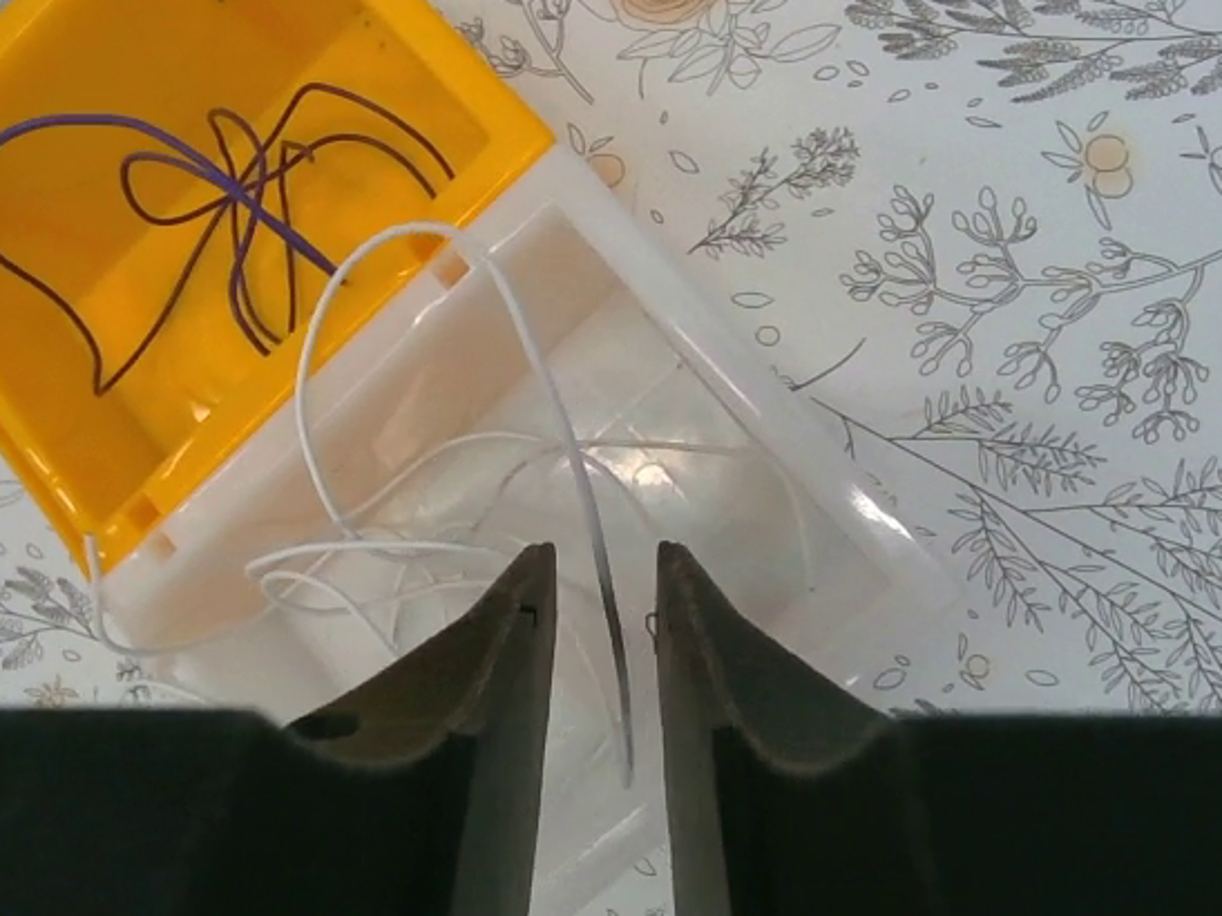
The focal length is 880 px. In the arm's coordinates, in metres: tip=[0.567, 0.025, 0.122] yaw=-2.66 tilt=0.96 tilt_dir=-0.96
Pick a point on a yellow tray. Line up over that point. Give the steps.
Yellow tray: pixel (173, 14)
Going straight down, the gripper lands at: (674, 543)
Error right in the picture ≈ -0.125 m
Error up in the picture ≈ 0.138 m
Picture right, in the arm's axes = (cos(yaw), sin(yaw)) = (cos(-2.66), sin(-2.66)) = (-0.886, -0.463)
Picture up, in the arm's axes = (-sin(yaw), cos(yaw)) = (0.463, -0.886)
Move = error right * picture right + error up * picture up = -0.125 * (-0.886, -0.463) + 0.138 * (0.463, -0.886) = (0.175, -0.064) m
New position = tip + move = (0.567, 0.025) + (0.175, -0.064) = (0.742, -0.039) m
Length of the move = sqrt(0.175^2 + (-0.064)^2) = 0.186 m
Lined up already (within 0.02 m)? 0.186 >= 0.02, so no
